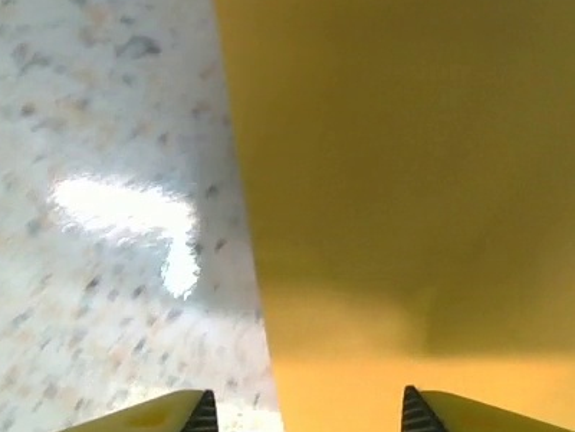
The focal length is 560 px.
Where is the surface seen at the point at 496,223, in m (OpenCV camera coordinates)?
(0.037, 0.001, 0.097)

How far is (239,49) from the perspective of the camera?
90mm

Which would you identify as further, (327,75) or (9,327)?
(9,327)

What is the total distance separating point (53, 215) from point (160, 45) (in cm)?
3.9

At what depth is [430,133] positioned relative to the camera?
0.092 meters

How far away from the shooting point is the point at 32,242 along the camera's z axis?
0.110 m

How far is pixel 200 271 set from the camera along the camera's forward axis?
0.355 ft

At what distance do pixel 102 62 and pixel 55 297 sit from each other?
0.050 metres

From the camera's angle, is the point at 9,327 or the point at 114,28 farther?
the point at 9,327

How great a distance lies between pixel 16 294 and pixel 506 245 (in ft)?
0.316

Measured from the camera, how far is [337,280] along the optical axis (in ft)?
0.346

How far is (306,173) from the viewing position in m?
0.097

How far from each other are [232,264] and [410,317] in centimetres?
3.5

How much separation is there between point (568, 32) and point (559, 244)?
3.6 centimetres

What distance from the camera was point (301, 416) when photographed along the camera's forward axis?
12.0 cm

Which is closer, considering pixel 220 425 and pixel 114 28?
pixel 114 28

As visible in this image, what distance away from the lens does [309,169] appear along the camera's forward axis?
97 mm

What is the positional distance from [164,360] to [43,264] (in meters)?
0.031

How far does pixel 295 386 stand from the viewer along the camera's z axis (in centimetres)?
11.7

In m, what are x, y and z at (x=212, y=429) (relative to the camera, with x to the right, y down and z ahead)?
(-0.012, 0.035, 0.092)

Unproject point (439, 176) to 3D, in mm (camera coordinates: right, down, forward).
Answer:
(26, -7, 95)
